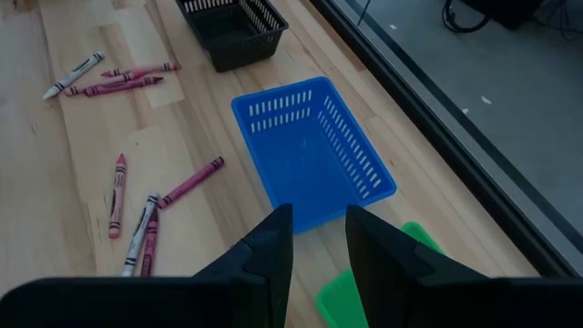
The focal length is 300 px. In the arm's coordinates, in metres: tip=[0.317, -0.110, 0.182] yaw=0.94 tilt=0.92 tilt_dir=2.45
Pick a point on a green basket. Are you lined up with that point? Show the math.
Green basket: at (342, 302)
Going straight down, the gripper lands at: (287, 297)
Error right in the image ~ 0.041 m
Error up in the image ~ -0.009 m
Image right, in the arm's axes = (cos(yaw), sin(yaw)) = (cos(0.94), sin(0.94)) = (0.590, 0.808)
Image up, in the arm's axes = (-sin(yaw), cos(yaw)) = (-0.808, 0.590)
Move = error right * image right + error up * image up = 0.041 * (0.590, 0.808) + (-0.009) * (-0.808, 0.590) = (0.031, 0.028) m
Goal = tip + move = (0.317, -0.110) + (0.031, 0.028) = (0.348, -0.082) m
Length of the move = sqrt(0.031**2 + 0.028**2) = 0.042 m
Lined up (within 0.02 m)? 0.042 >= 0.02, so no
